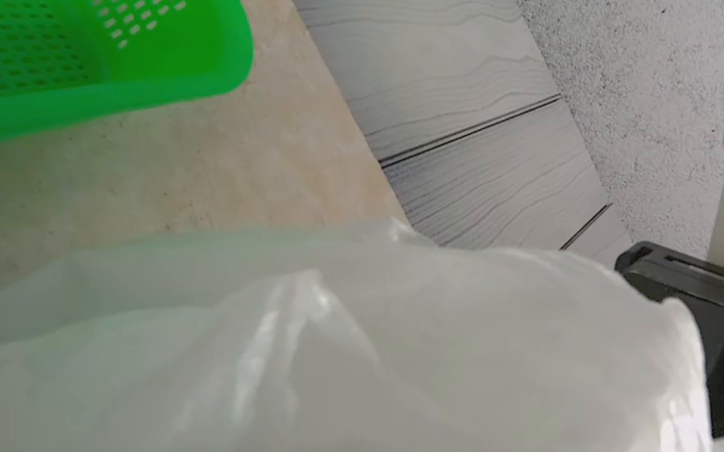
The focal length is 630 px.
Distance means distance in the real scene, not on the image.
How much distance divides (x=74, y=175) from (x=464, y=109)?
0.437 meters

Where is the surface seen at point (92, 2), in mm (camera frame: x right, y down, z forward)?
(-167, -137, 475)

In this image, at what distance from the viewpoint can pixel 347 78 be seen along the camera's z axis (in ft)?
2.557

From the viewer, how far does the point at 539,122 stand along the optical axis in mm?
725

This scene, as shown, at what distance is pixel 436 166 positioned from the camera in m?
0.778

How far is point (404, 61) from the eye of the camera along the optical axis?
755 millimetres

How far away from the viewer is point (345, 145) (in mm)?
694

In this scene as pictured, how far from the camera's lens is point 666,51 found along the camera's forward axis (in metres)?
0.634

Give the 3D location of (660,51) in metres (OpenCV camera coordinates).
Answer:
(0.329, -0.181, 0.637)

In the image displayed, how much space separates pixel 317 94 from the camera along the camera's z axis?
69.1 centimetres

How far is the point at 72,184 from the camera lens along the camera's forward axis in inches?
17.10

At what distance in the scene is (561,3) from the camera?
2.218 feet

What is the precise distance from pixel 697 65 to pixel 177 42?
1.663 ft

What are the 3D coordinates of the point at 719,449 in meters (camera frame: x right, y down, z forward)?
(0.064, 0.038, 0.102)
